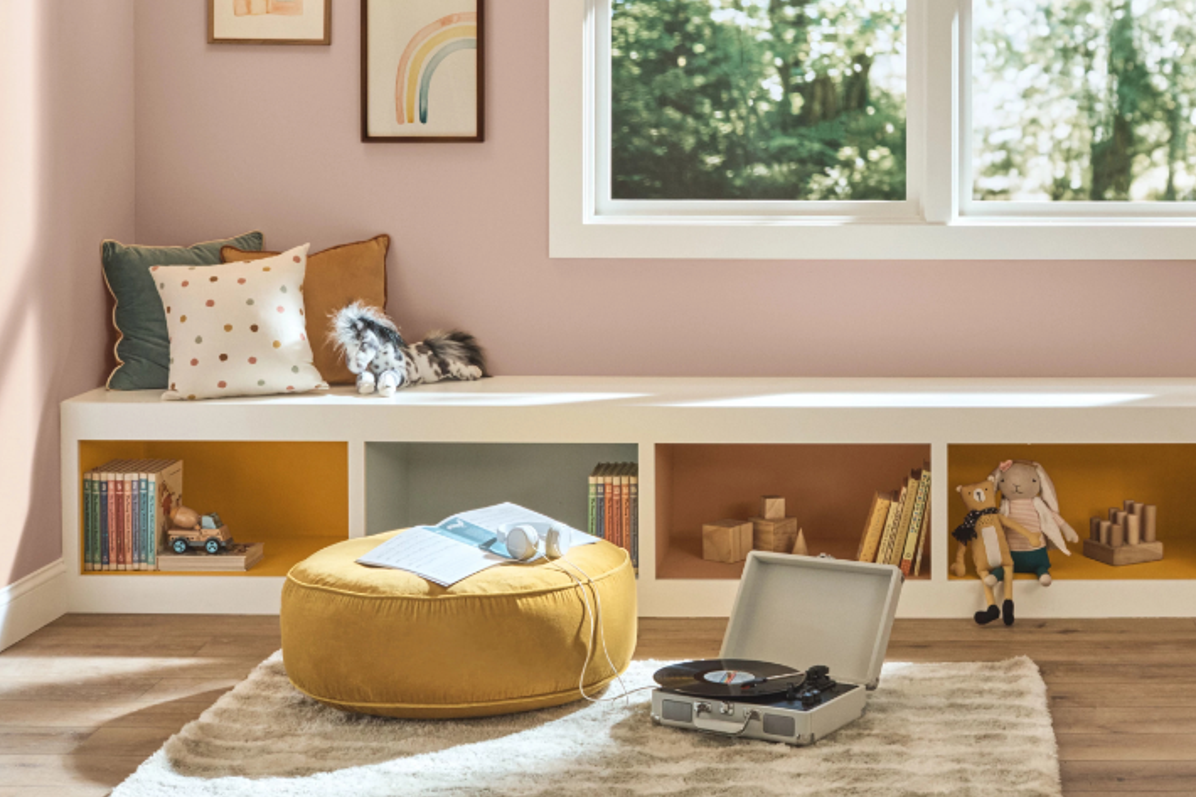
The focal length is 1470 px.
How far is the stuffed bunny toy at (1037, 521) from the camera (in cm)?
365.2
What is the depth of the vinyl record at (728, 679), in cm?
280.1
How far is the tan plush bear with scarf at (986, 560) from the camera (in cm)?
356.1
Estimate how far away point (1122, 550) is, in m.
3.723
